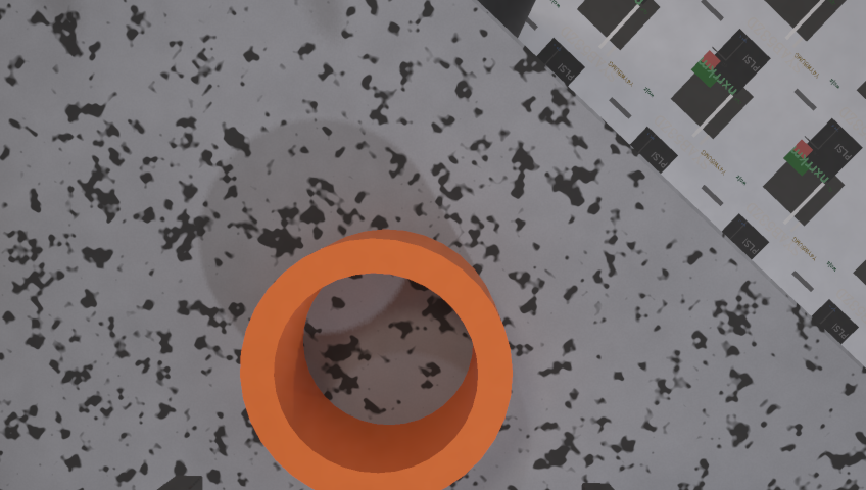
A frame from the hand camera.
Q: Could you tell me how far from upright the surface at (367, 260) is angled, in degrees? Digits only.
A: 90
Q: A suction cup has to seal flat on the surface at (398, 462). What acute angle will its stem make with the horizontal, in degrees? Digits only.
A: 0
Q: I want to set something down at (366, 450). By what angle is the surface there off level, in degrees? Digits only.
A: 90
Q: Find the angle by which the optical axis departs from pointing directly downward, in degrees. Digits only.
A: 6
